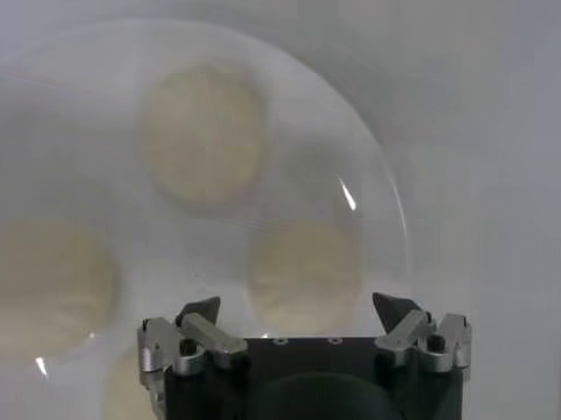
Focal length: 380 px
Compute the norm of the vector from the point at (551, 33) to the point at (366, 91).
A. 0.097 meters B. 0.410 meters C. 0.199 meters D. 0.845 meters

C

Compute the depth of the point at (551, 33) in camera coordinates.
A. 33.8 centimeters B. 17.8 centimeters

A

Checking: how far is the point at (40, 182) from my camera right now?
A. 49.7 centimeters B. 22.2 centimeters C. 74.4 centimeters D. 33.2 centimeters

B

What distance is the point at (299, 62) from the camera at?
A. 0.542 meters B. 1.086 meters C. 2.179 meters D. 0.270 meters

D

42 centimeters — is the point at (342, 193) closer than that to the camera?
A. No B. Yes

B

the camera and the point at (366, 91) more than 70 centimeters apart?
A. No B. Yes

A

